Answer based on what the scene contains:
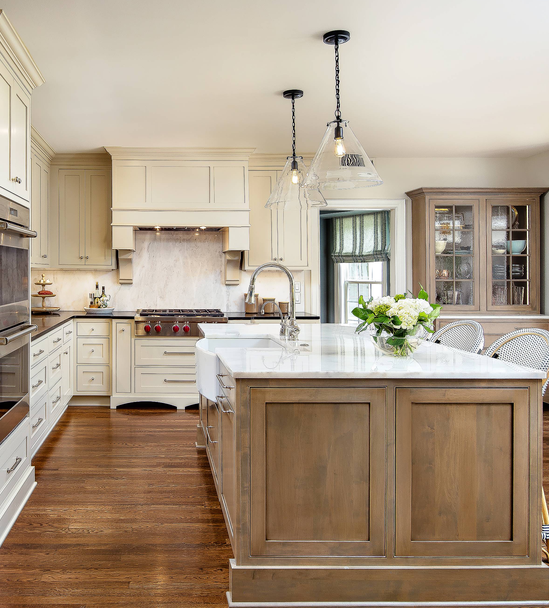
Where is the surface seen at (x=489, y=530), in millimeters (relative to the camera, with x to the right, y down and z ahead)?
(805, 846, 2022)

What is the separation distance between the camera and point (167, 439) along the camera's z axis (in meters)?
4.12

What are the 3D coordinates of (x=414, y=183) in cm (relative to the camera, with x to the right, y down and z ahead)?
(148, -128, 573)

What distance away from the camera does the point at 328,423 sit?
6.62 feet

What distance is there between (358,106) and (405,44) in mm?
1056

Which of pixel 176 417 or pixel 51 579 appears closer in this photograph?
pixel 51 579

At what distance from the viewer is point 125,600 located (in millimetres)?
1999

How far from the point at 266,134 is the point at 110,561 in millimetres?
3623

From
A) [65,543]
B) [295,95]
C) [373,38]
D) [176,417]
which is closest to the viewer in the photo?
[65,543]

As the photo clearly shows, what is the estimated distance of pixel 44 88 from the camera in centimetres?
360

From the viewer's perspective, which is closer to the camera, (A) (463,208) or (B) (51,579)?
(B) (51,579)

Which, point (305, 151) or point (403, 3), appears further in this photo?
point (305, 151)

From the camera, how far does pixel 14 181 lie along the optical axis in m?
2.78

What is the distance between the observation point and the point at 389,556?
2.00m

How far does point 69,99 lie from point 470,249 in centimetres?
392

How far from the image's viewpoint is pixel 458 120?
4.38 meters

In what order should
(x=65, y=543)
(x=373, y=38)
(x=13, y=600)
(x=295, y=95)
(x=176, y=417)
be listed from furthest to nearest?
(x=176, y=417) → (x=295, y=95) → (x=373, y=38) → (x=65, y=543) → (x=13, y=600)

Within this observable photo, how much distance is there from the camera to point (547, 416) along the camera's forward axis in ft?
16.2

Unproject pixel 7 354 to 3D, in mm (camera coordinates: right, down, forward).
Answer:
(-1304, 247, 2636)

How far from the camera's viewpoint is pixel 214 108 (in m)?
4.02

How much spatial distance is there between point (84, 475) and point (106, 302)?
2.60m

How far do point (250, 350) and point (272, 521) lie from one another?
2.73 feet

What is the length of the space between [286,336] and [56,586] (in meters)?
1.58
